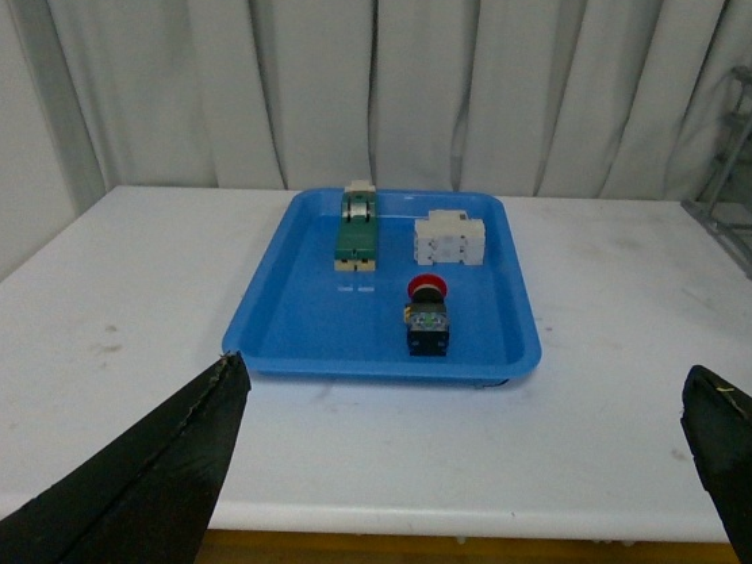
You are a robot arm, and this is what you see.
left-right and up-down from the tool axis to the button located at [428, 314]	0.9 cm to the right, 22.0 cm down.
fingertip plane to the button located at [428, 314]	30.5 cm.
